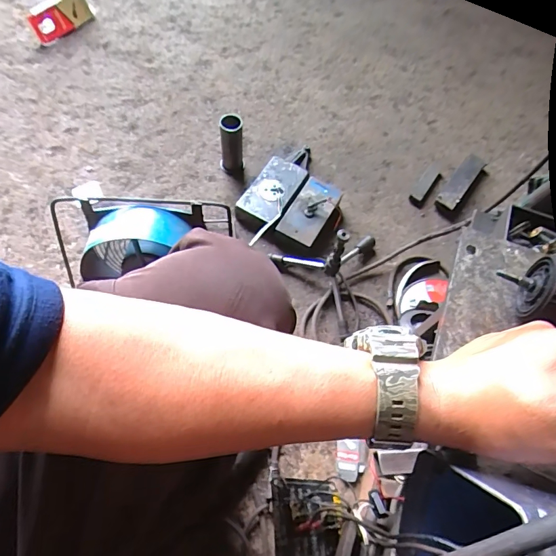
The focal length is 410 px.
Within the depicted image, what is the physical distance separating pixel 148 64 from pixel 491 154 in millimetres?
876

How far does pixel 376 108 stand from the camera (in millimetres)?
1031

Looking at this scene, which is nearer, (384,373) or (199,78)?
(384,373)

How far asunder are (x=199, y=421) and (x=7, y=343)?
0.333 feet

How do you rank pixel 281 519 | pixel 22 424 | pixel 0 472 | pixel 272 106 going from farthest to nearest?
pixel 272 106, pixel 281 519, pixel 0 472, pixel 22 424

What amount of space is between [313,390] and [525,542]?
0.117 meters

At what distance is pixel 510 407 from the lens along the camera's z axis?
21.6cm

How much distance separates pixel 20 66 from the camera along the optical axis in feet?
3.202

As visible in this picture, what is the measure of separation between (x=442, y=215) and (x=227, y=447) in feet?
2.647

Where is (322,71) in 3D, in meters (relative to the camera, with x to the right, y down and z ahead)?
(0.118, -0.547, 1.080)

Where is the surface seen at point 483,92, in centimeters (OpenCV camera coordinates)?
(53.5, -48.3, 106.4)

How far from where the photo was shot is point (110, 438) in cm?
22.0

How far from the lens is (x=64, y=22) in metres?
1.009

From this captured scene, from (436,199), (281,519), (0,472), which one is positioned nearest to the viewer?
(0,472)

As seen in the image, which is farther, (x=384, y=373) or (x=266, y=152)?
(x=266, y=152)

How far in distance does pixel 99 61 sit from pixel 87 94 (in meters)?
0.124

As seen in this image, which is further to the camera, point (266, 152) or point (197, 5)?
point (197, 5)

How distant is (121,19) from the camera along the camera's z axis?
1059mm

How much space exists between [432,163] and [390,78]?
0.282 metres

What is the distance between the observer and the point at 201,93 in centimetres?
102.1

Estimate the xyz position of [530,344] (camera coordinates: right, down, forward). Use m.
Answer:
(0.145, 0.038, 0.233)

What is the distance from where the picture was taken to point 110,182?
35.00 inches

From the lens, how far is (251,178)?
2.951 ft
